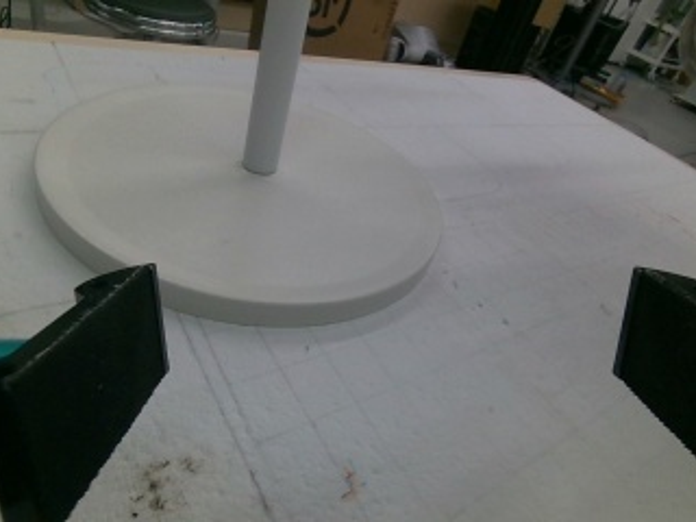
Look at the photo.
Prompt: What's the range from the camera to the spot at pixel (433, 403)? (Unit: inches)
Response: Close to 7.2 in.

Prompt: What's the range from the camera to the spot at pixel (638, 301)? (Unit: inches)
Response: Close to 3.4 in.

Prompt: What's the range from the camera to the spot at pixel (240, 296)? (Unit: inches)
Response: Close to 7.2 in.

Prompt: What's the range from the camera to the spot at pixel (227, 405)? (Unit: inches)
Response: Close to 6.2 in.

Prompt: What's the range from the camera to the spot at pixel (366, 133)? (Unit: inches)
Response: Close to 13.2 in.

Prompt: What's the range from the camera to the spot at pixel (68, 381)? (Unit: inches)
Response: Close to 2.6 in.

